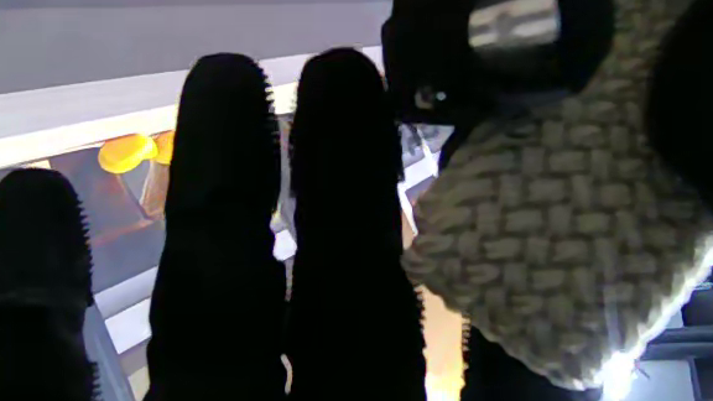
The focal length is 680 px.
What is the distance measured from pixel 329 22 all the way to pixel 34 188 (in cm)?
76.8

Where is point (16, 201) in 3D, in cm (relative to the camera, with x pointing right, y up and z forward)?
(-6.0, 0.0, 11.7)

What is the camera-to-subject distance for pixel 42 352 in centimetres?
10.8

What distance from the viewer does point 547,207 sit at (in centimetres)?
9.1

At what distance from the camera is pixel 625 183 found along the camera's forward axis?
0.292 ft

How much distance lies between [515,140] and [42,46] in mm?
489

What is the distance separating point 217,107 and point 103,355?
0.408m

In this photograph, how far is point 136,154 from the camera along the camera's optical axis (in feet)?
1.774

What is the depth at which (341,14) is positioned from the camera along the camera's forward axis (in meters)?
0.882

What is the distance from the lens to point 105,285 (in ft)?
1.582

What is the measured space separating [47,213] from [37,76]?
41.9 centimetres

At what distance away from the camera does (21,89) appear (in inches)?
18.50

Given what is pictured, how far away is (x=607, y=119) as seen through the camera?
3.56 inches

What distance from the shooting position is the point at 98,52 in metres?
0.536

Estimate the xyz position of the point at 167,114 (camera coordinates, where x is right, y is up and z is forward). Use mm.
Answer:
(-165, 76, 577)

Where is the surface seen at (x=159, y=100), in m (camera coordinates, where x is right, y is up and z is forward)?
(-0.172, 0.087, 0.574)
